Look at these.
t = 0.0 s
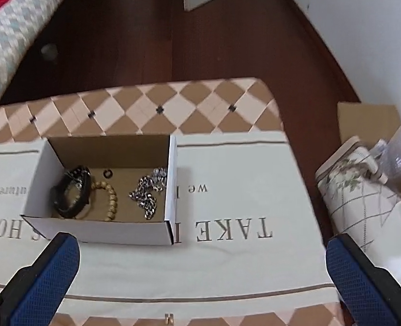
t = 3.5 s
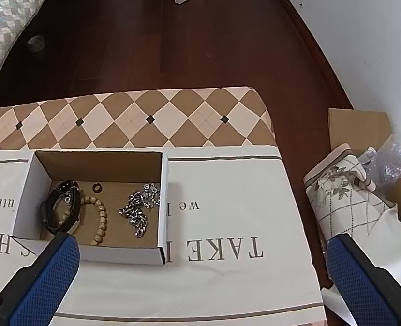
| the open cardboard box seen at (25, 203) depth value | 12.6 in. |
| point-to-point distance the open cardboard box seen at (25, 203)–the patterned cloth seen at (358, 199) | 28.2 in. |
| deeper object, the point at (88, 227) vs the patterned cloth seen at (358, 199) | The patterned cloth seen at (358, 199). |
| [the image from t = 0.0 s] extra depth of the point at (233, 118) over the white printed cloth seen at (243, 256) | 5.1 in. |
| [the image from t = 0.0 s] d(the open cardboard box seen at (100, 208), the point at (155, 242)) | 3.7 in. |
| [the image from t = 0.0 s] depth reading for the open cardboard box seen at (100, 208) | 15.1 in. |
